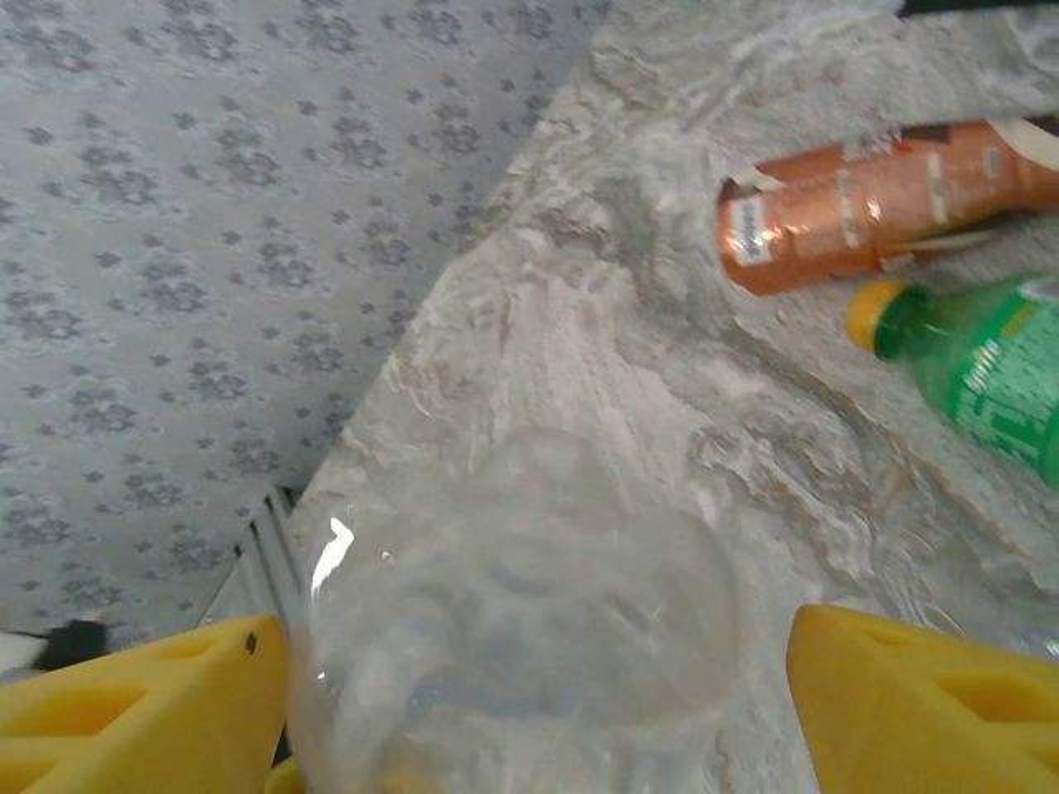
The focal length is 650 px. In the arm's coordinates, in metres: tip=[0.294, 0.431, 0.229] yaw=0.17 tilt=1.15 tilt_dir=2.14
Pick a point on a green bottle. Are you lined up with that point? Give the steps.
Green bottle: pixel (980, 348)
Spot straight below the gripper: (924, 724)
Offset right in the image ≈ 0.063 m
Offset up in the image ≈ 0.098 m
Image right, in the arm's axes = (cos(yaw), sin(yaw)) = (cos(0.17), sin(0.17)) = (0.986, 0.169)
Image up, in the arm's axes = (-sin(yaw), cos(yaw)) = (-0.169, 0.986)
Move = offset right · image right + offset up · image up = 0.063 · (0.986, 0.169) + 0.098 · (-0.169, 0.986) = (0.046, 0.107) m
New position = tip + move = (0.294, 0.431) + (0.046, 0.107) = (0.340, 0.538) m
Length of the move = √(0.046² + 0.107²) = 0.116 m
Lined up (within 0.02 m)? 0.116 ≥ 0.02, so no
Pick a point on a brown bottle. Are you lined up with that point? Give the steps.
Brown bottle: pixel (891, 199)
Spot straight below the gripper: (924, 724)
Offset right in the image ≈ 0.058 m, ignoring height (the point only appears left of the landing spot because of the viewpoint)
Offset up in the image ≈ 0.171 m
Image right, in the arm's axes = (cos(yaw), sin(yaw)) = (cos(0.17), sin(0.17)) = (0.986, 0.169)
Image up, in the arm's axes = (-sin(yaw), cos(yaw)) = (-0.169, 0.986)
Move = offset right · image right + offset up · image up = 0.058 · (0.986, 0.169) + 0.171 · (-0.169, 0.986) = (0.028, 0.178) m
New position = tip + move = (0.294, 0.431) + (0.028, 0.178) = (0.322, 0.609) m
Length of the move = √(0.028² + 0.178²) = 0.180 m
Lined up (within 0.02 m)? 0.180 ≥ 0.02, so no
